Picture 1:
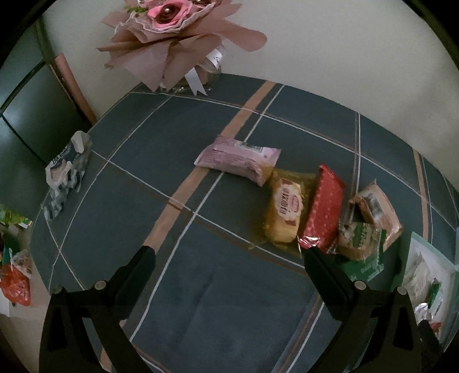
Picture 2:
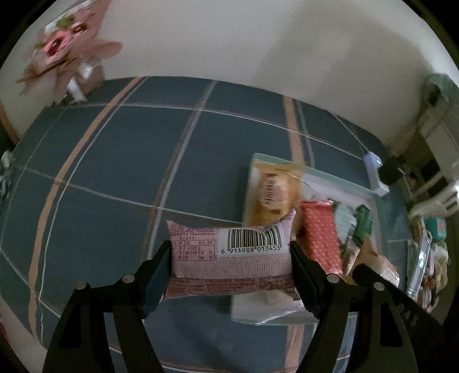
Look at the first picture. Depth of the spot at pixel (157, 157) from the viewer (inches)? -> 11.2 in
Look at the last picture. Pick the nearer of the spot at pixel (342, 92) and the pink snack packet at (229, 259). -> the pink snack packet at (229, 259)
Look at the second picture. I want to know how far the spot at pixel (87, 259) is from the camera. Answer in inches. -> 7.0 in
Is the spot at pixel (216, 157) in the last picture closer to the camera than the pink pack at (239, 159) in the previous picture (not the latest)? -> no
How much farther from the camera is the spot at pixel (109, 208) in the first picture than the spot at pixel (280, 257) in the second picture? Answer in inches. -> 6.3 in
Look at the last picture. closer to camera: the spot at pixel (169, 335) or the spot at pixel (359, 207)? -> the spot at pixel (169, 335)
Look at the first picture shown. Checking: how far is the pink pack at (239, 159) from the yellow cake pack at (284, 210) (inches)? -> 3.5 in
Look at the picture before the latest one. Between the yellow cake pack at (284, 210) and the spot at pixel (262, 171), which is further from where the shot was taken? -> the spot at pixel (262, 171)
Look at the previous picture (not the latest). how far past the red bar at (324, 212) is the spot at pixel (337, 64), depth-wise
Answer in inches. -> 2.2 in
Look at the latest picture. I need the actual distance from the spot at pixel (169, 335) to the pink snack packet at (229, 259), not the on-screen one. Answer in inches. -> 6.7 in
